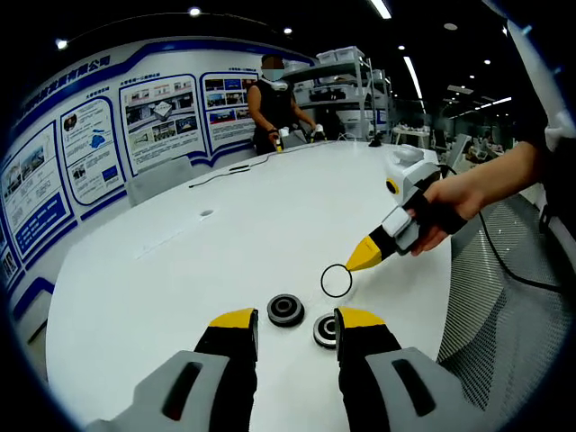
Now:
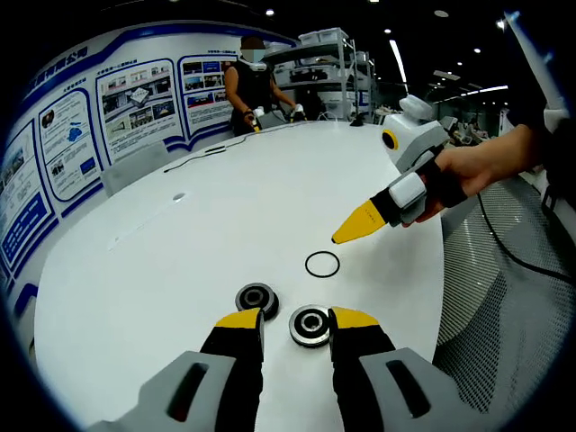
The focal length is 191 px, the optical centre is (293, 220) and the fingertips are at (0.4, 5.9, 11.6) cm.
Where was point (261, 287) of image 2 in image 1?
[290, 297]
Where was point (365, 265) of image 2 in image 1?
[377, 281]
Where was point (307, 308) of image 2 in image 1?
[329, 315]
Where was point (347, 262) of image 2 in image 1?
[360, 279]
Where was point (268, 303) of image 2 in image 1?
[296, 312]
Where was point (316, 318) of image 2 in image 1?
[336, 323]
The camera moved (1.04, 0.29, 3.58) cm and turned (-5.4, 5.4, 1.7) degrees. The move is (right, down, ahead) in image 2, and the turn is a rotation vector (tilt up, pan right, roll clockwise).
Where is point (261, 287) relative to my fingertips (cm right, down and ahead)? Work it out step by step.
Same point in image 1: (290, 297)
Lens distortion: too large to triangulate
Depth by eye ≈ 19.4 cm
Right of the camera ≈ -3.4 cm
Down from the camera ≈ 7.2 cm
From the fingertips = (right, down, depth) − fingertips = (-3.4, 7.2, 19.4) − (0.4, 5.9, 11.6) = (-3.8, 1.3, 7.8) cm
Would closing now pinch that exact spot? no
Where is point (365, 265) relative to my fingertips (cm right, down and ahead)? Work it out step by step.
Same point in image 1: (377, 281)
Lens distortion: too large to triangulate
Depth by eye ≈ 22.7 cm
Right of the camera ≈ 9.3 cm
Down from the camera ≈ 5.7 cm
From the fingertips = (right, down, depth) − fingertips = (9.3, 5.7, 22.7) − (0.4, 5.9, 11.6) = (8.9, -0.2, 11.1) cm
Would closing now pinch that exact spot? no
